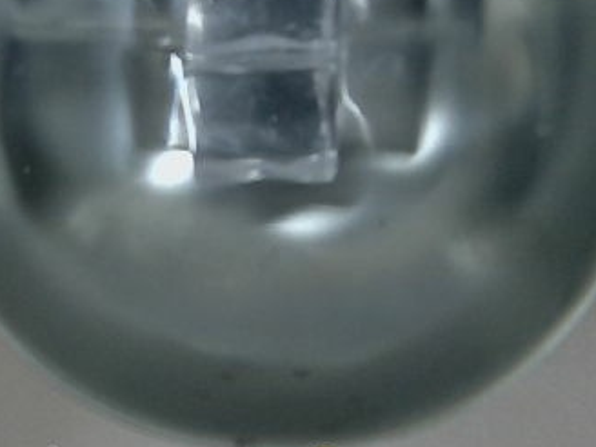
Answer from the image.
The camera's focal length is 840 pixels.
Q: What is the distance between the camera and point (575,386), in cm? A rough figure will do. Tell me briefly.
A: The distance between the lens and point (575,386) is 47 cm.
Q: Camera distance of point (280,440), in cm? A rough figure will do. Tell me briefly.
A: Measured from the camera, point (280,440) is 22 cm away.
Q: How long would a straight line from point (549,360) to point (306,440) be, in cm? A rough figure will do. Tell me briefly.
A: Point (306,440) lies at a distance from point (549,360) of about 25 cm.
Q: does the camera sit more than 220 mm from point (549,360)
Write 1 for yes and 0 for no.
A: 1
